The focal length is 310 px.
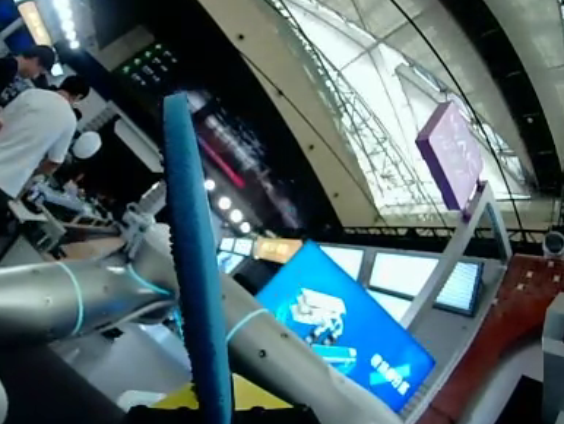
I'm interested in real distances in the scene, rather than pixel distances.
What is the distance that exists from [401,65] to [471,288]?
339.0 cm

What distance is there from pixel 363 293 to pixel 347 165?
14.891ft

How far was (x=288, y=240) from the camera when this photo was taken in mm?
6416

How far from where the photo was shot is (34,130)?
123.8 cm

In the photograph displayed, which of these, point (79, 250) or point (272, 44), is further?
point (272, 44)

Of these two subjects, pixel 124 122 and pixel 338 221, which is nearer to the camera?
pixel 124 122

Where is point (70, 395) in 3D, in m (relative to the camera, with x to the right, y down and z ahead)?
(-0.571, 0.500, 0.594)

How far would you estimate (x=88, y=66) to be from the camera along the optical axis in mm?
4891

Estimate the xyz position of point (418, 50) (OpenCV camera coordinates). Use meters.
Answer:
(2.083, -2.395, 3.788)

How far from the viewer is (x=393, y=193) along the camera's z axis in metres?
5.410

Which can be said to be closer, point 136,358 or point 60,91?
point 60,91

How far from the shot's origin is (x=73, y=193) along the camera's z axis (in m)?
3.465

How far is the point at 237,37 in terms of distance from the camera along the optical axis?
474.2 centimetres

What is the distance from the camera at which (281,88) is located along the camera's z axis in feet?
17.528

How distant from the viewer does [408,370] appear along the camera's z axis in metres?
1.444

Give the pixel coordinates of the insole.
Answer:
(197, 278)

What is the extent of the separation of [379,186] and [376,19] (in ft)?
9.709

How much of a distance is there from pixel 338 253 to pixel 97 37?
244.25 inches
